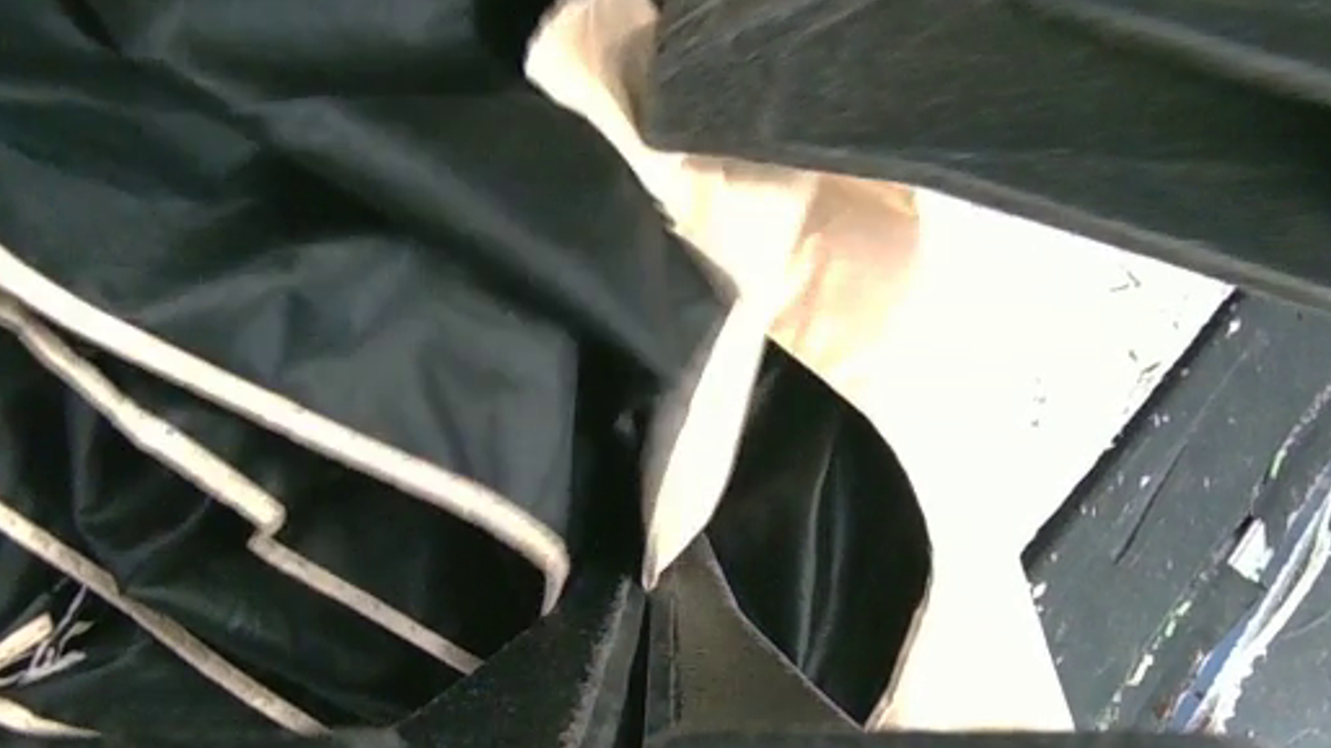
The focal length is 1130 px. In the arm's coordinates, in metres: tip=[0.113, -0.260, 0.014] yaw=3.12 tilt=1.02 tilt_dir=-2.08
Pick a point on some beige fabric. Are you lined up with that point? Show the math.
Beige fabric: at (949, 309)
Spot straight below the gripper: (619, 535)
Gap right in the image ≈ 0.065 m
Gap up in the image ≈ 0.033 m
Image right, in the arm's axes = (cos(yaw), sin(yaw)) = (cos(3.12), sin(3.12)) = (-1.000, 0.022)
Image up, in the arm's axes = (-sin(yaw), cos(yaw)) = (-0.022, -1.000)
Move = gap right × image right + gap up × image up = 0.065 × (-1.000, 0.022) + 0.033 × (-0.022, -1.000) = (-0.066, -0.032) m
Goal = tip + move = (0.113, -0.260) + (-0.066, -0.032) = (0.047, -0.292) m
Length of the move = √((-0.066)² + (-0.032)²) = 0.073 m
Lined up (within 0.02 m)? 0.073 ≥ 0.02, so no
